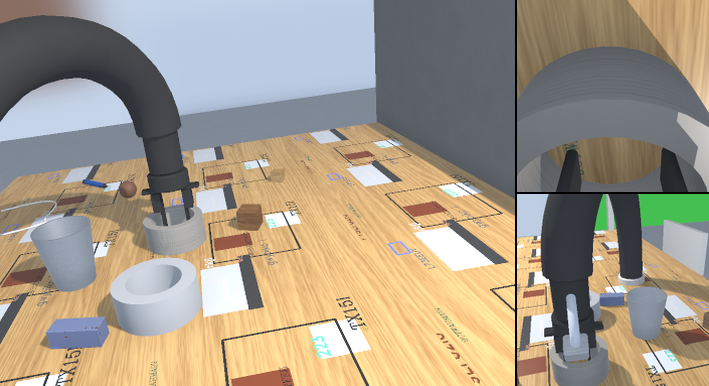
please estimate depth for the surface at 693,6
10.3 centimeters
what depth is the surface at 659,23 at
10.6 centimeters
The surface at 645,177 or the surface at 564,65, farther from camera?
the surface at 645,177
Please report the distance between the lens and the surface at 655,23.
10.6 centimeters
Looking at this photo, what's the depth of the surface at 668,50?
11.2 centimeters
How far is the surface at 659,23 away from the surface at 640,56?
1.7 centimeters
